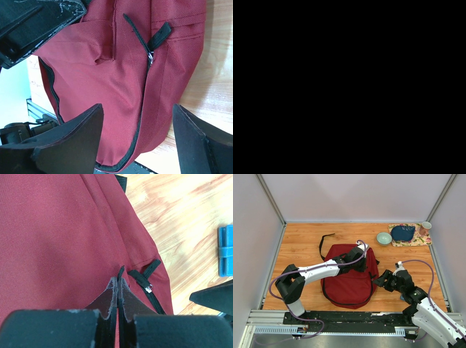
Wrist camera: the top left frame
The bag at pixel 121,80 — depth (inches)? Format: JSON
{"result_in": 8.2}
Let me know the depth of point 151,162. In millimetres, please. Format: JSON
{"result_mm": 276}
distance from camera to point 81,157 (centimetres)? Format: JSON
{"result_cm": 9.5}
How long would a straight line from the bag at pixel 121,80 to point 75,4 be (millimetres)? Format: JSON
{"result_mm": 91}
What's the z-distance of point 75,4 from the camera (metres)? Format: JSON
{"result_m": 0.161}
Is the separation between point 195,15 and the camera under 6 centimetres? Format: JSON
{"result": false}
